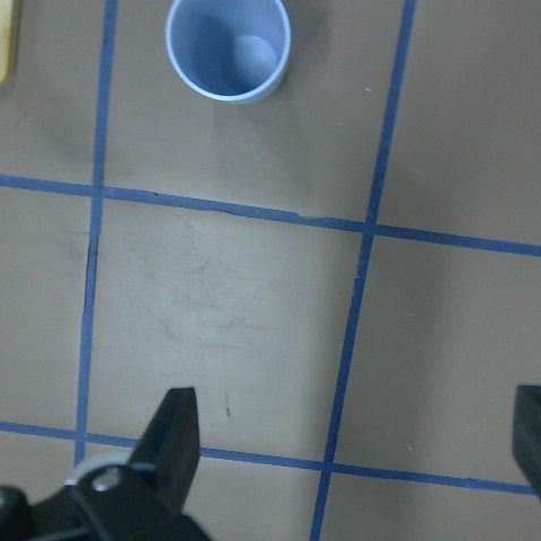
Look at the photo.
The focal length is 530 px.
You're trying to reach the cup. Move left or right?

Left.

What is the vertical displacement of the cup from the gripper axis in the end effector's frame?

Up: 16.1 cm.

What's the remaining forward stroke to the cup?

30.9 cm.

